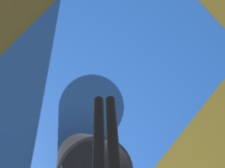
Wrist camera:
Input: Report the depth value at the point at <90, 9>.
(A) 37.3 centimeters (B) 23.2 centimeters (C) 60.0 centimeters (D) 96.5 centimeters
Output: (A) 37.3 centimeters
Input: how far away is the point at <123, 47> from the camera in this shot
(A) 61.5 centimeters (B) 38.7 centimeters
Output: (B) 38.7 centimeters
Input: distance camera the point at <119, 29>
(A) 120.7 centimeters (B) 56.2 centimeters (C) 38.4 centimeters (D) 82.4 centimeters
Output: (C) 38.4 centimeters
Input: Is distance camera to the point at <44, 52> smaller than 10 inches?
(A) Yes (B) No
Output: (B) No
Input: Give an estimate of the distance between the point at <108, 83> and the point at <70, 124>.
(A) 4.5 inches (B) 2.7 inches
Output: (B) 2.7 inches
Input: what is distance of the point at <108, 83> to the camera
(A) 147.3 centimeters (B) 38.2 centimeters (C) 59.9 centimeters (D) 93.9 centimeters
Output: (B) 38.2 centimeters
